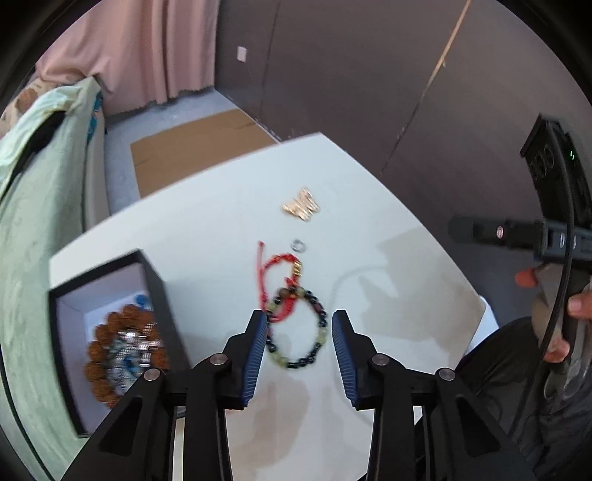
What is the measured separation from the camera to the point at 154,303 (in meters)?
0.124

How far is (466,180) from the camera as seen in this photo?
1.414ft

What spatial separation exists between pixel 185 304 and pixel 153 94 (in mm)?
1532

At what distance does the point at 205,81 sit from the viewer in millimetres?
1102

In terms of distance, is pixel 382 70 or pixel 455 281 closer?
pixel 455 281

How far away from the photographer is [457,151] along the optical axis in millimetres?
415

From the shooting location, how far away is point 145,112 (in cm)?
101.7

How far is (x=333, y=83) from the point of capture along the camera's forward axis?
590mm

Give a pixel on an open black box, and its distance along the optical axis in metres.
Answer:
(155, 292), 0.137 metres

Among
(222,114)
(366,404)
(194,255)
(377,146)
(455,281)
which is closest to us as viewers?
(366,404)

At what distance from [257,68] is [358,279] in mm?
1144

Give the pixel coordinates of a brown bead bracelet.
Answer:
[100,355]

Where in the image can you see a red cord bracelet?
(276, 263)

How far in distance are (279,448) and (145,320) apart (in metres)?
0.140

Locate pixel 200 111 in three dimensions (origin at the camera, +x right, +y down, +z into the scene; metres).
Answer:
(-0.580, -0.869, 1.068)

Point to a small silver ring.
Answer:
[298, 245]

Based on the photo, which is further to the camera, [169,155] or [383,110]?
[169,155]

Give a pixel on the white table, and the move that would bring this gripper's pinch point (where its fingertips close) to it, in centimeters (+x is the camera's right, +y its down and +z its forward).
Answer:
[389, 266], offset (9.7, -2.4, 9.7)

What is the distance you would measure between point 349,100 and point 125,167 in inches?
38.91

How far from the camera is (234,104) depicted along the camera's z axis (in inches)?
44.97

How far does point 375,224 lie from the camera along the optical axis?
0.826 ft

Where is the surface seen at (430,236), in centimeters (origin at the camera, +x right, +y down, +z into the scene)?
(17.2, -2.7, 25.8)

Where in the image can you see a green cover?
(33, 229)
